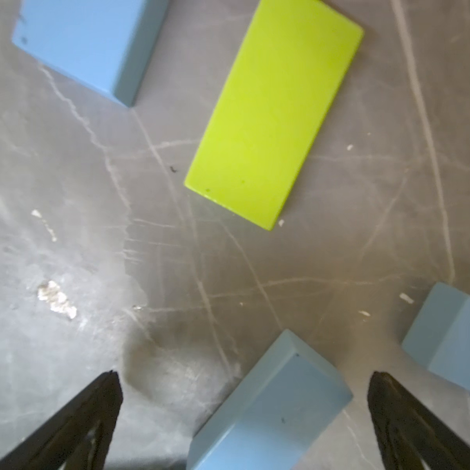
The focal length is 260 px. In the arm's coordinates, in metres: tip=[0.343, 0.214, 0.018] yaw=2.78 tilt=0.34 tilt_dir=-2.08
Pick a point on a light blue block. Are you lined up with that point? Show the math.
Light blue block: pixel (274, 403)
Spot straight below the gripper: (240, 383)
Error right in the picture ≈ 0.012 m
Error up in the picture ≈ -0.003 m
Picture right, in the arm's axes = (cos(yaw), sin(yaw)) = (cos(2.78), sin(2.78)) = (-0.935, 0.354)
Picture up, in the arm's axes = (-sin(yaw), cos(yaw)) = (-0.354, -0.935)
Move = error right * picture right + error up * picture up = 0.012 * (-0.935, 0.354) + (-0.003) * (-0.354, -0.935) = (-0.010, 0.007) m
New position = tip + move = (0.343, 0.214) + (-0.010, 0.007) = (0.333, 0.221) m
Distance to move = sqrt((-0.010)^2 + 0.007^2) = 0.012 m
Lined up (within 0.02 m)? 0.012 < 0.02, so yes
